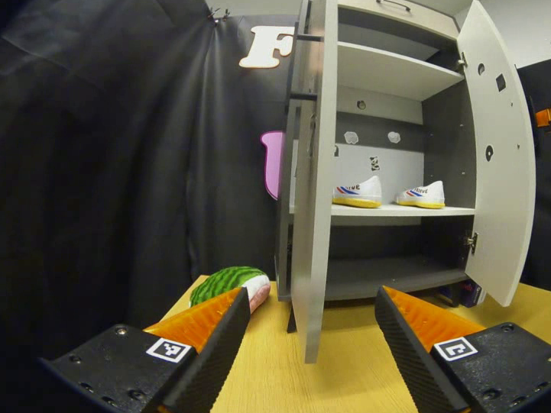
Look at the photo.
Operator: I need to know: is point 494,288 over 22 cm from the camera?
Robot: yes
Operator: How far away does point 348,75 sit from the point where this was shot?
Robot: 61.2 cm
Operator: Not the pixel distance, the real one: how far is point 184,237 from point 473,72?
Robot: 113.6 cm
